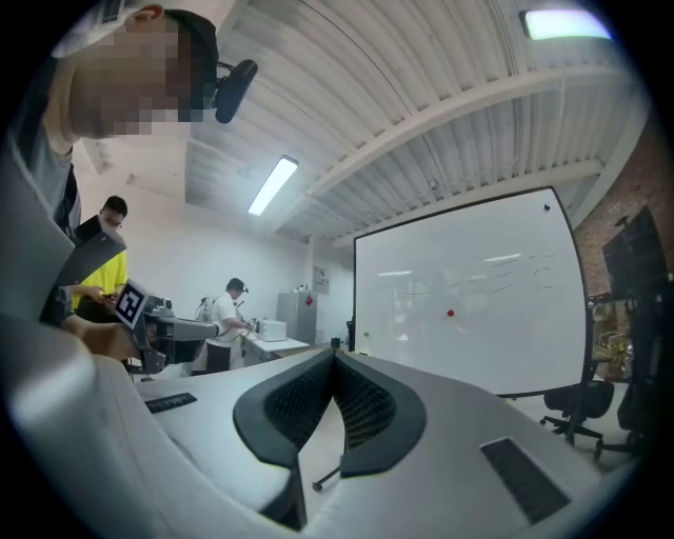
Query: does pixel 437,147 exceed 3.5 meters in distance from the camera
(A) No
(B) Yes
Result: (A)
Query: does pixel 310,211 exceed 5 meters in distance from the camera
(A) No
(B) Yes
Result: (A)
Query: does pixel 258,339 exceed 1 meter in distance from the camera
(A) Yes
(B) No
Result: (A)
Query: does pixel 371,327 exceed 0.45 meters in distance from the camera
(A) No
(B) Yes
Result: (B)
